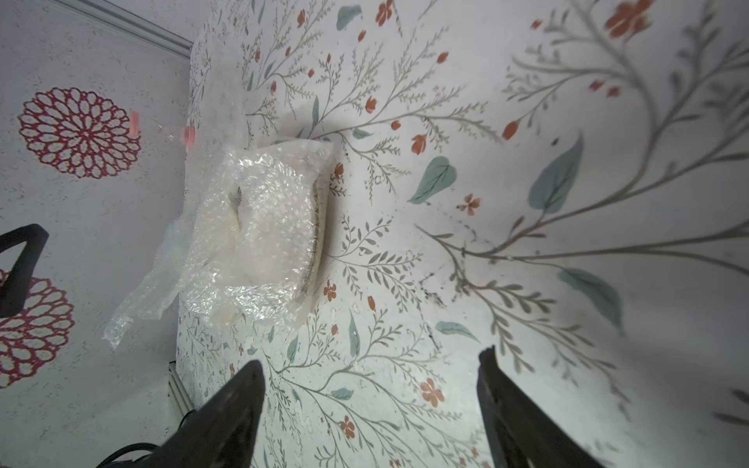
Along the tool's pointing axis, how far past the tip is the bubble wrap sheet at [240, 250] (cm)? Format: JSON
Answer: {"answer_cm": 13.0}
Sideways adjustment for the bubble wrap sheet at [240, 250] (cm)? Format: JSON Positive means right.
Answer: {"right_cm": -11.5}
